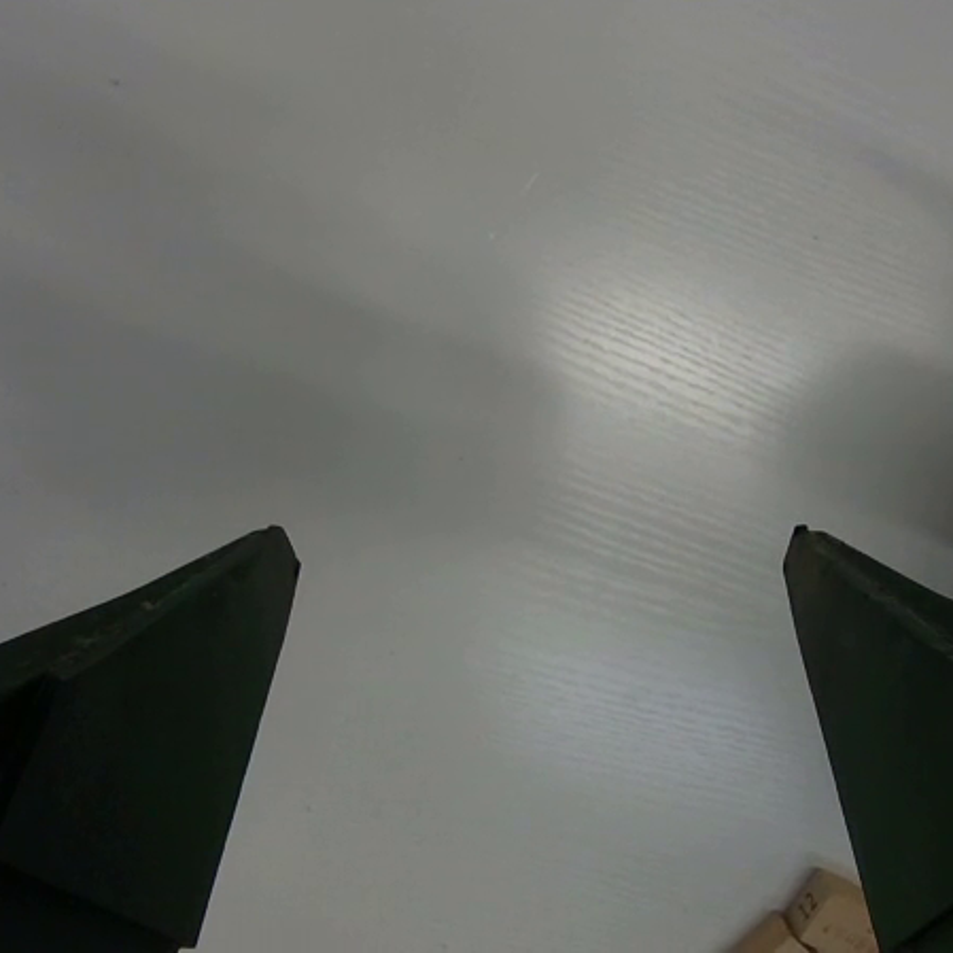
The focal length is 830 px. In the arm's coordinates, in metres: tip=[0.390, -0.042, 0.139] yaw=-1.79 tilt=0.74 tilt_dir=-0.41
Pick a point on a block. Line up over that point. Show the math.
Block: pixel (830, 920)
Where the gripper would land: (483, 445)
Error right in the image ≈ 0.130 m
Error up in the image ≈ -0.190 m
Image right, in the arm's axes = (cos(yaw), sin(yaw)) = (cos(-1.79), sin(-1.79)) = (-0.217, -0.976)
Image up, in the arm's axes = (-sin(yaw), cos(yaw)) = (0.976, -0.217)
Move = error right · image right + error up · image up = 0.130 · (-0.217, -0.976) + (-0.190) · (0.976, -0.217) = (-0.214, -0.086) m
Target = tip + move = (0.390, -0.042) + (-0.214, -0.086) = (0.176, -0.128) m
Distance to move = √((-0.214)² + (-0.086)²) = 0.231 m
Lined up before moving (within 0.02 m)? 0.231 ≥ 0.02, so no
